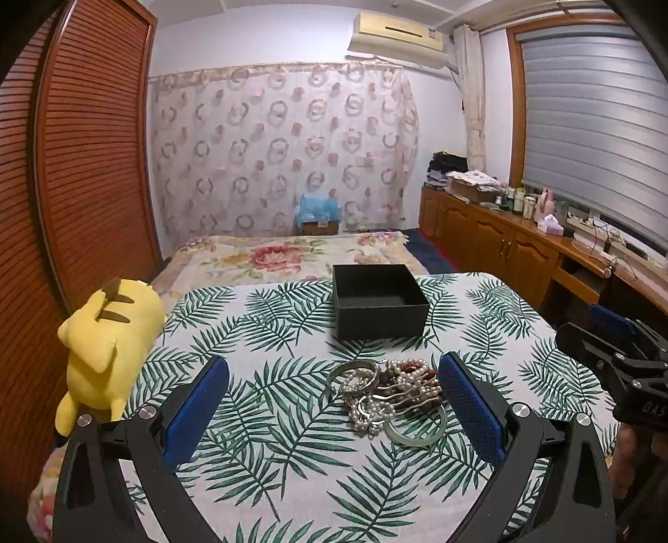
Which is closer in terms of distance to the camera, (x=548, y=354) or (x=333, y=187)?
(x=548, y=354)

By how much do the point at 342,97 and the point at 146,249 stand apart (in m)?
1.848

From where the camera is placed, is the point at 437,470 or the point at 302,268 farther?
the point at 302,268

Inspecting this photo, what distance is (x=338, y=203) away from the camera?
223.0cm

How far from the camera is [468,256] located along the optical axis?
1.742 meters

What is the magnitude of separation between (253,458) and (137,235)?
1.198 metres

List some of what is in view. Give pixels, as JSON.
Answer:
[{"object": "pale green jade bangle", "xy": [417, 442]}, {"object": "open square black box", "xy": [379, 302]}]

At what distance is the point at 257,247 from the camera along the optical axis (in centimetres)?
139.5

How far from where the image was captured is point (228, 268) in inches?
46.11

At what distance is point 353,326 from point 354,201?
2020mm

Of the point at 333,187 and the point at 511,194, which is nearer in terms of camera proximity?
the point at 511,194

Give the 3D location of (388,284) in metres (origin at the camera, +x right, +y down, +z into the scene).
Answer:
(0.095, 0.023, 0.450)

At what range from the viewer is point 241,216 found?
2.101 meters

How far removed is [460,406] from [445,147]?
102.86 inches

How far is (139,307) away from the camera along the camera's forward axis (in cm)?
53.9

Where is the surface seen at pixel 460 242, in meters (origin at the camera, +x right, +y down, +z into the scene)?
(0.964, -0.231, 1.816)

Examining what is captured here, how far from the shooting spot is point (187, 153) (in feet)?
5.761

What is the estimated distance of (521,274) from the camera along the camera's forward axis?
124.3 centimetres
